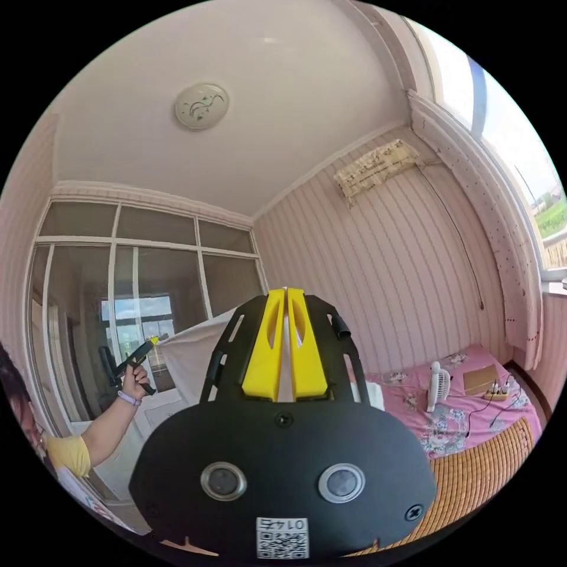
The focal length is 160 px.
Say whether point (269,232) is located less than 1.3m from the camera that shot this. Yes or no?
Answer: no
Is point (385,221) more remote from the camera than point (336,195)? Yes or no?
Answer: no
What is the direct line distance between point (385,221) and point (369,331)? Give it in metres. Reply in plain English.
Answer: 1.09m or so.
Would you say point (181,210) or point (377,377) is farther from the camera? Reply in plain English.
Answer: Point (181,210) lies farther out.
